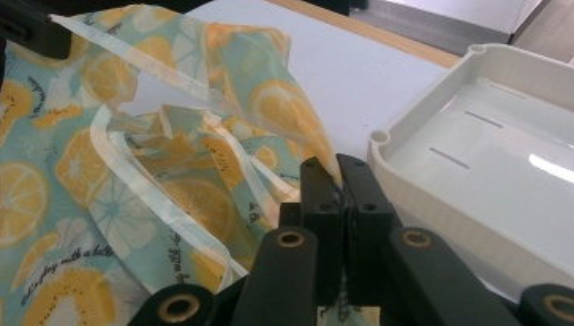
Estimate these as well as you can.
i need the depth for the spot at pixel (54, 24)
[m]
It's roughly 0.20 m from the lens.
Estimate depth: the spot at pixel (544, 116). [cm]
30 cm from the camera.
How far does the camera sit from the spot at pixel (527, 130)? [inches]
Close to 12 in.
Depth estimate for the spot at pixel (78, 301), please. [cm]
It's roughly 16 cm from the lens.
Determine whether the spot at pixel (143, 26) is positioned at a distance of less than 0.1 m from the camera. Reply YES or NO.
NO
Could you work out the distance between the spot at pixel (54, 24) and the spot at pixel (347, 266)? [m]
About 0.22 m, straight-line.
